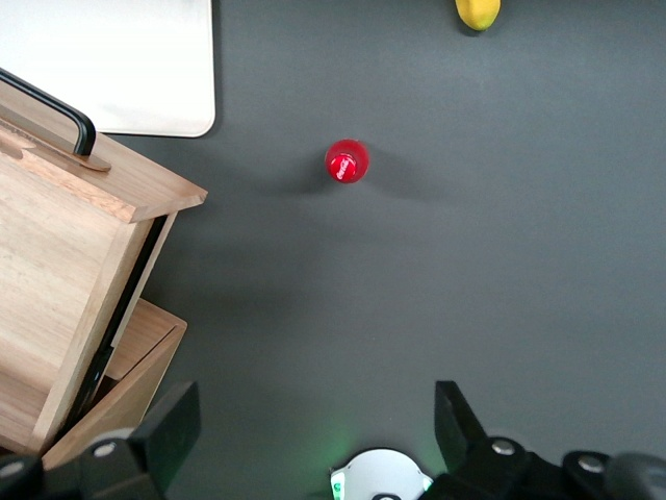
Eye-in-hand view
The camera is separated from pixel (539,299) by 636 millimetres.
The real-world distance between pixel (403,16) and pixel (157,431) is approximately 573 millimetres.
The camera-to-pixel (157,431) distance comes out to 110 millimetres.
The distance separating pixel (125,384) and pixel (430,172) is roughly 480 millimetres.
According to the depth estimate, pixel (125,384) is 448 millimetres from the camera.
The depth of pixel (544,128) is 565 millimetres.
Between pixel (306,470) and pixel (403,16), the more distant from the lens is pixel (306,470).
